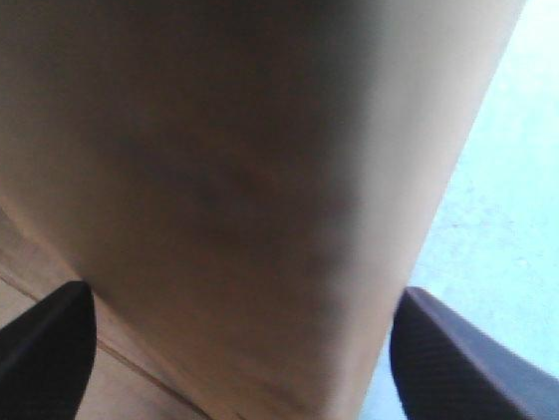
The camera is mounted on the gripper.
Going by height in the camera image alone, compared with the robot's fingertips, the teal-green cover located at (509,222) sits higher.
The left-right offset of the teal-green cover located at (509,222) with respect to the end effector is 4 in to the right.
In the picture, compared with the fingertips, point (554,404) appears lower.
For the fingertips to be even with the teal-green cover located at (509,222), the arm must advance 3 in.
